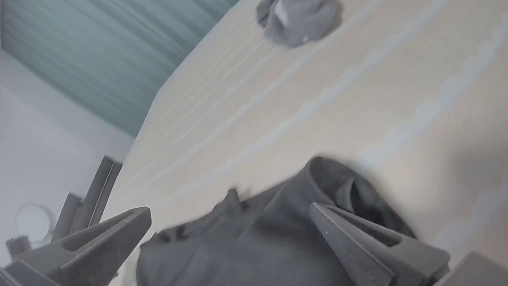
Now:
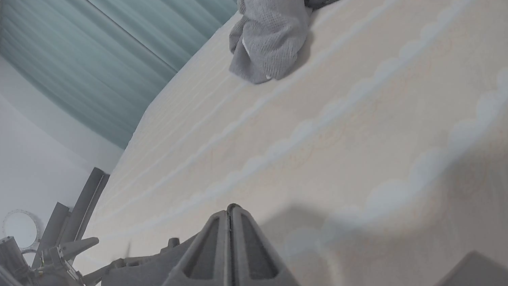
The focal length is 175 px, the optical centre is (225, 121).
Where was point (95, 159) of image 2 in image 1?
[105, 147]
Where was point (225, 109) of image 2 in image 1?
[262, 72]
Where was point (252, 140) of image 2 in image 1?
[301, 90]
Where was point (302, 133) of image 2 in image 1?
[350, 77]
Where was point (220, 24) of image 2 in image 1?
[230, 5]
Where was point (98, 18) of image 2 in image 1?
[103, 5]
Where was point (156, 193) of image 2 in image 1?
[193, 159]
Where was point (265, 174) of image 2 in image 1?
[322, 113]
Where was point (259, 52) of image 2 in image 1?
[300, 16]
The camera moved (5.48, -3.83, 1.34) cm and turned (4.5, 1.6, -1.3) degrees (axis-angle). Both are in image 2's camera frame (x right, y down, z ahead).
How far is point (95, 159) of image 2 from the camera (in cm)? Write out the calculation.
Match in image 1: (105, 147)
Lens distortion: too large to triangulate
Depth ≈ 201.9 cm
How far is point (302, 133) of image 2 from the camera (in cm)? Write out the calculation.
Match in image 1: (350, 77)
Lens distortion: too large to triangulate
Depth ≈ 13.9 cm
